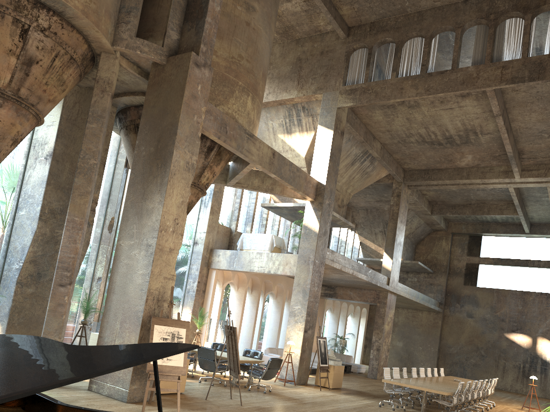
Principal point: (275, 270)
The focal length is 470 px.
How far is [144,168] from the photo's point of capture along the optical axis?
8922 mm

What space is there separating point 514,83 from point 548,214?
14424 mm

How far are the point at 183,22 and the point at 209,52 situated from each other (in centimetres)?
90

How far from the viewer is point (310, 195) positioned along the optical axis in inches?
574

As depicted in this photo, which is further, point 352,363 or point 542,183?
point 352,363

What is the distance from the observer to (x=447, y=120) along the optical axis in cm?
1598

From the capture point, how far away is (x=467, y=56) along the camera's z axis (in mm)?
19264

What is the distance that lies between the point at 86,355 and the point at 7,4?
8.09 meters

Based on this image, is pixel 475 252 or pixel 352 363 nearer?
pixel 352 363

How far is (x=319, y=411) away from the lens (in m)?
10.2

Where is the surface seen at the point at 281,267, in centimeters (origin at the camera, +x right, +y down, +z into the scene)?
(20, -6, 1556)

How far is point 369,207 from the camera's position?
26.3 m

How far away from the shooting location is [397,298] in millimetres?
23173

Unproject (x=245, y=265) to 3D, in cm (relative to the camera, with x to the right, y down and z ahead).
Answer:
(-103, -14, 1637)

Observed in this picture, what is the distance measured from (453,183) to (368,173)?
3649mm

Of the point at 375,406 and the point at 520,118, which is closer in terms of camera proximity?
the point at 375,406

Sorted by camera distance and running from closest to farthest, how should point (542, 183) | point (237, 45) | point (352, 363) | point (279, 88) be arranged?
point (237, 45) → point (279, 88) → point (542, 183) → point (352, 363)

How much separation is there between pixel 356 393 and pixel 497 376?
15533 millimetres

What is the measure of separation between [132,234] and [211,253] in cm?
853

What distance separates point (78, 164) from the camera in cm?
879

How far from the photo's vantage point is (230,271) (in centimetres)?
1795

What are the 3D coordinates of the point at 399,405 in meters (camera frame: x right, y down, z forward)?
(3.49, 3.81, 13.20)

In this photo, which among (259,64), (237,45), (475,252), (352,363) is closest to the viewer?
(237,45)
